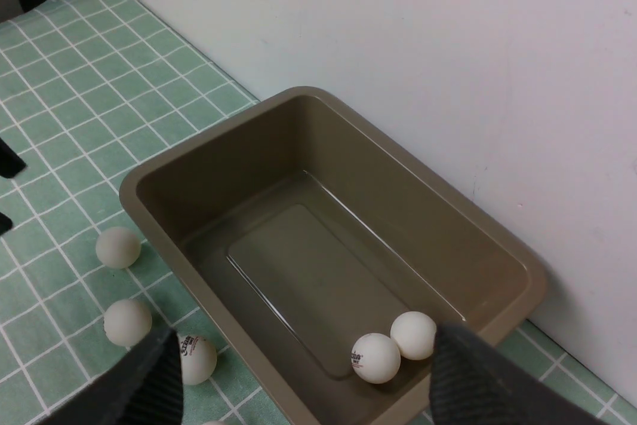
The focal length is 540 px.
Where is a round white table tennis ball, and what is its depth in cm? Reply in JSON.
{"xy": [375, 357], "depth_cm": 43.1}
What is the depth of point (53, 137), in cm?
61.7
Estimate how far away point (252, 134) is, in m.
0.53
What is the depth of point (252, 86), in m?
0.67
